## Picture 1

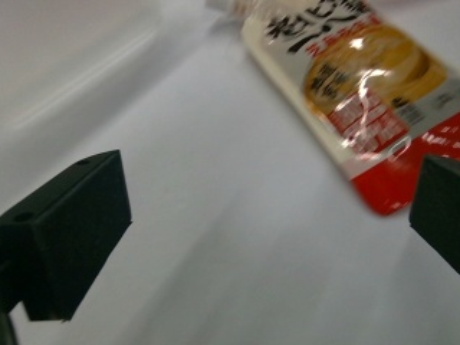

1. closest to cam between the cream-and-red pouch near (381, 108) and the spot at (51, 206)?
the spot at (51, 206)
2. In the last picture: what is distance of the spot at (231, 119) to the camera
16.6 cm
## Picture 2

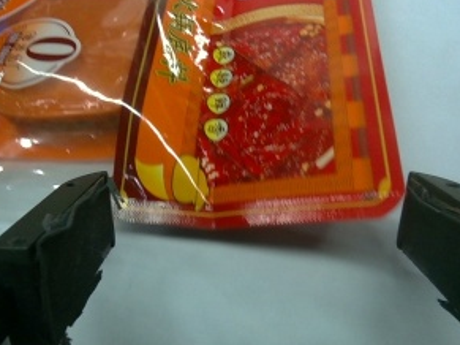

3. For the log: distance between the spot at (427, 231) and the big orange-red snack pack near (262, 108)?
6.3 cm
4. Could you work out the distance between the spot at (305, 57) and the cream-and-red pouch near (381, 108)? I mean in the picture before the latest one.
4.9 cm
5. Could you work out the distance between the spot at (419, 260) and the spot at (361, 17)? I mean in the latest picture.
8.8 cm
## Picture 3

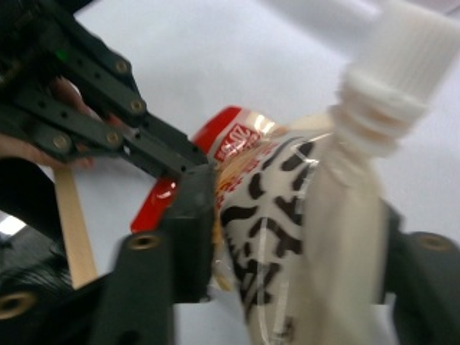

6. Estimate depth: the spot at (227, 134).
17.2 cm
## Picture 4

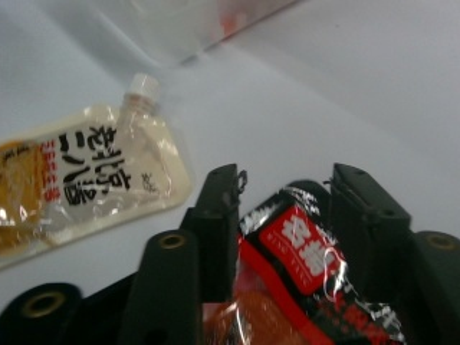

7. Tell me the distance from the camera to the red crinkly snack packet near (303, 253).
15.8 cm
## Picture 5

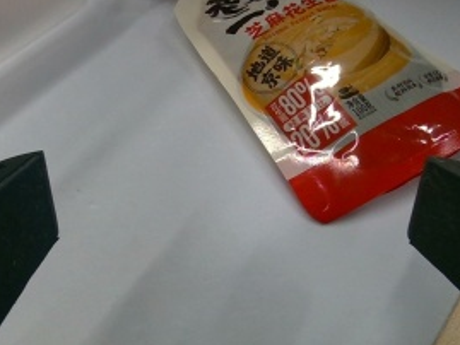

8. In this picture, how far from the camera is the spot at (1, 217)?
6.3 cm
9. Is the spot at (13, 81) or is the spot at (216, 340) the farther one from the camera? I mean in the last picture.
the spot at (13, 81)
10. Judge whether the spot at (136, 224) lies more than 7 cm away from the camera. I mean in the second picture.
yes
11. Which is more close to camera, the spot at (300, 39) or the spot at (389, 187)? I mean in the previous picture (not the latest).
the spot at (389, 187)
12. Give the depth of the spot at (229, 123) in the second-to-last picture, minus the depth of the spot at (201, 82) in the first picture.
4.7 cm
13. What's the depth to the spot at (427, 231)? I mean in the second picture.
7.9 cm
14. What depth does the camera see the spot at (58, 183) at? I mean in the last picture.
15.2 cm
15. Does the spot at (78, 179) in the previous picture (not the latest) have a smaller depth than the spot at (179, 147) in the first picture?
no
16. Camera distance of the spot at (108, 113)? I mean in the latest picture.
16.9 cm
